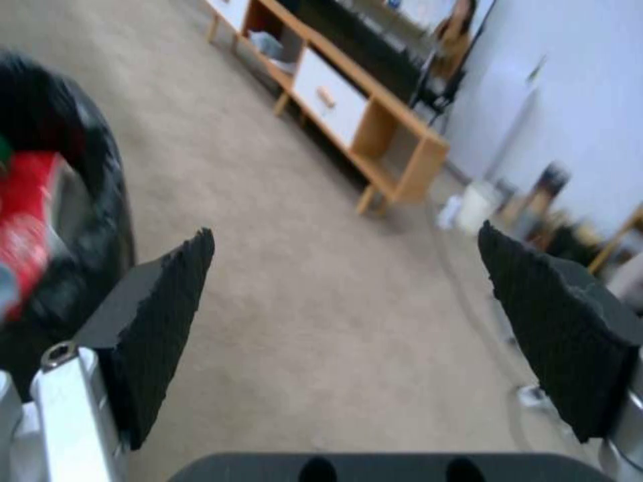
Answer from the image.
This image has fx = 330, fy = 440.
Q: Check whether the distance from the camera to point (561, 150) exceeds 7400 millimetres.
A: No
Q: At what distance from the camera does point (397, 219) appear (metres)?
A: 1.792 metres
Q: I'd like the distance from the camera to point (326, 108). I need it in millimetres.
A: 1623 millimetres
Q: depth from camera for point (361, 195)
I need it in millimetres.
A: 1716 millimetres
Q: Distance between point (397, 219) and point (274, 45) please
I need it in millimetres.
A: 1051 millimetres
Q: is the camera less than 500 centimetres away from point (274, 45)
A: Yes
